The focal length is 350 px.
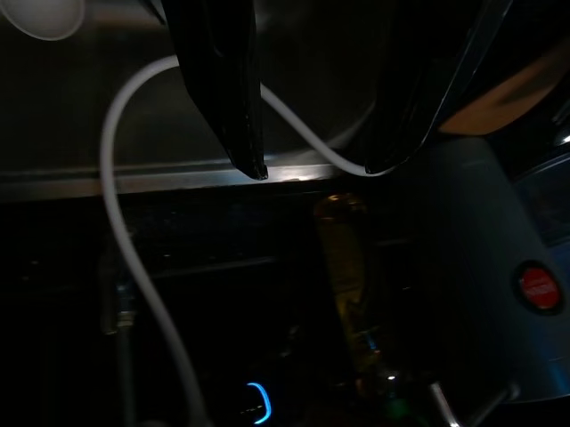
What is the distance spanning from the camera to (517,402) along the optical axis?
11.46 inches

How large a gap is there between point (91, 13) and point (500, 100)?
1.353ft

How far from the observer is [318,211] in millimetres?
450

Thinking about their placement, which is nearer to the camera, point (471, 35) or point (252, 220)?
point (471, 35)

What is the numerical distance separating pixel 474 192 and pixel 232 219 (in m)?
0.269

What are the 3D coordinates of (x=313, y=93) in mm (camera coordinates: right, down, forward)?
(26, -137, 379)

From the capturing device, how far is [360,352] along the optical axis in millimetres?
407

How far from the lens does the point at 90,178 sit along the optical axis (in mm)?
338

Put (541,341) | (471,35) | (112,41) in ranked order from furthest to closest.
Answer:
(112,41), (541,341), (471,35)

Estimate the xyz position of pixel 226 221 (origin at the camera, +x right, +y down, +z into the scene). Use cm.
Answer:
(-7.6, 0.0, 43.7)

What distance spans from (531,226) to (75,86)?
1.571ft

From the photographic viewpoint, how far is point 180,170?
14.37 inches

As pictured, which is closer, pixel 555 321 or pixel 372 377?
pixel 555 321

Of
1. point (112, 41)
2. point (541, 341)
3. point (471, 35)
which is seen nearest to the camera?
point (471, 35)

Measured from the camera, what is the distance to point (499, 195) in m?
0.346

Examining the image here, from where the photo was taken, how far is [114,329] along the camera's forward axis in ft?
1.052

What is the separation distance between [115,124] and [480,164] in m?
0.364

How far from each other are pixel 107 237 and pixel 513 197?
417 millimetres

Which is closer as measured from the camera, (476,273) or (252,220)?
(476,273)

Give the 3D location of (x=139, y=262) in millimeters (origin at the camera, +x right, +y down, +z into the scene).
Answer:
(-137, 38, 324)

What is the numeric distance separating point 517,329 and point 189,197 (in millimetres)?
336

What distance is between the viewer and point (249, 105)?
7.9 cm

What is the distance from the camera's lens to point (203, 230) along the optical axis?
1.436 ft
